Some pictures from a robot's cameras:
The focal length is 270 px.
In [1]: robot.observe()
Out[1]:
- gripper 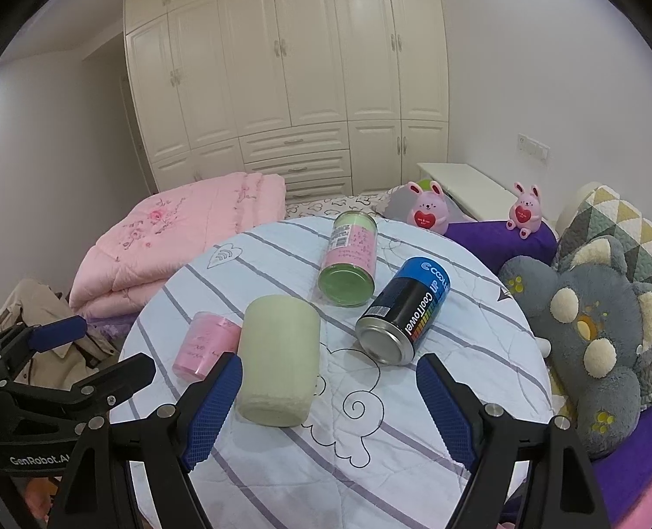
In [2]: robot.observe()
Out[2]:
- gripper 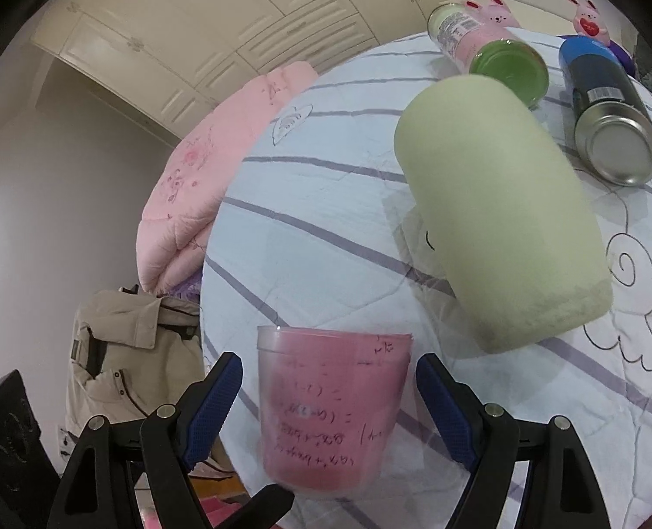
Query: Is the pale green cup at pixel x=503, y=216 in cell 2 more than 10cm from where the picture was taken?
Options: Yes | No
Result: No
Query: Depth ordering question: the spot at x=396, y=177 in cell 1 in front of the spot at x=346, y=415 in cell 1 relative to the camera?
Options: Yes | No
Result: No
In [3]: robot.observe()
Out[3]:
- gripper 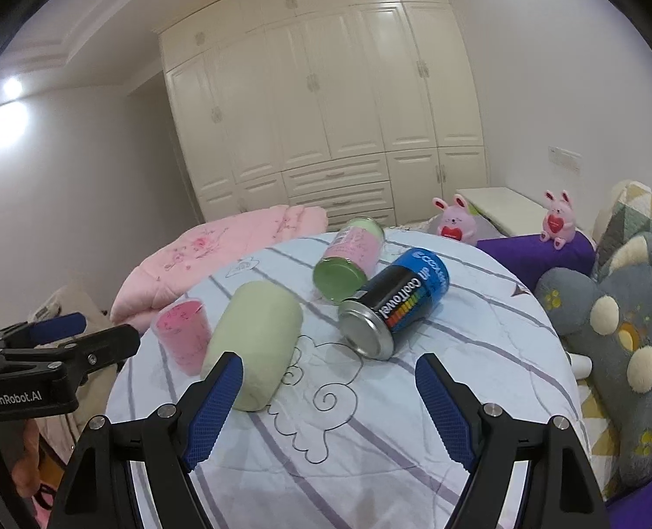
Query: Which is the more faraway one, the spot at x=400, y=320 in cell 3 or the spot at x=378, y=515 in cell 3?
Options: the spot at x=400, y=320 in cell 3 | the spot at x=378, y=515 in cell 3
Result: the spot at x=400, y=320 in cell 3
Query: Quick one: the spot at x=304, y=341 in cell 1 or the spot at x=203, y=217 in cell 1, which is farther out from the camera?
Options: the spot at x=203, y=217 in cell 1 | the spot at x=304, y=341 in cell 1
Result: the spot at x=203, y=217 in cell 1
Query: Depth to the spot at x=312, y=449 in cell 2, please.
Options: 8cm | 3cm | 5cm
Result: 8cm
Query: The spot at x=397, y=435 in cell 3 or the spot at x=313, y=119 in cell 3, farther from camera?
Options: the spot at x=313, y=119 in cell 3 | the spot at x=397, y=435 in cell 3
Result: the spot at x=313, y=119 in cell 3
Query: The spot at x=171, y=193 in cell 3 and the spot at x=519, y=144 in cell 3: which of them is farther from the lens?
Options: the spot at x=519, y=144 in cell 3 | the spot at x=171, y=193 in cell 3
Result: the spot at x=171, y=193 in cell 3
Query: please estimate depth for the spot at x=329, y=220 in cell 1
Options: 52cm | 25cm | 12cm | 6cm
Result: 52cm
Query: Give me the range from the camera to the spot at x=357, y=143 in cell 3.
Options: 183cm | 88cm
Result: 183cm
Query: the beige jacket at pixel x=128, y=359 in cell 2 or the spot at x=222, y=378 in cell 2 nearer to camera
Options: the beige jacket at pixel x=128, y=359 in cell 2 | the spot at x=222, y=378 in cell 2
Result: the spot at x=222, y=378 in cell 2
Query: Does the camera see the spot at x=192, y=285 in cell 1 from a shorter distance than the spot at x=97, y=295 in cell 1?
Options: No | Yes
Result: Yes
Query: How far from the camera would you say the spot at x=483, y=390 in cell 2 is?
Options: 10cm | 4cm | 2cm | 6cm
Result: 10cm
